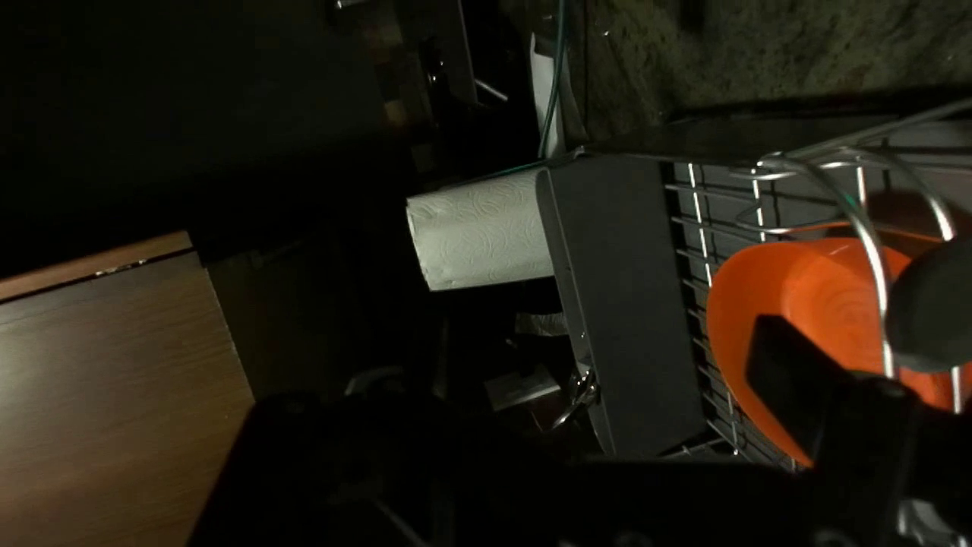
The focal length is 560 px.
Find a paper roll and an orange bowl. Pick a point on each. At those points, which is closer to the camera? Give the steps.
Paper roll: at (482, 232), depth: about 68.5 cm
Orange bowl: at (748, 303), depth: about 34.4 cm
Comparison: 34.4 < 68.5
Closer to the camera: orange bowl
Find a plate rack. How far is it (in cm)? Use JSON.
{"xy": [702, 229], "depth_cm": 46.5}
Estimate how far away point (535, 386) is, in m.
0.933
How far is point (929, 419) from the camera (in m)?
0.113
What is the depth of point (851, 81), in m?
0.334
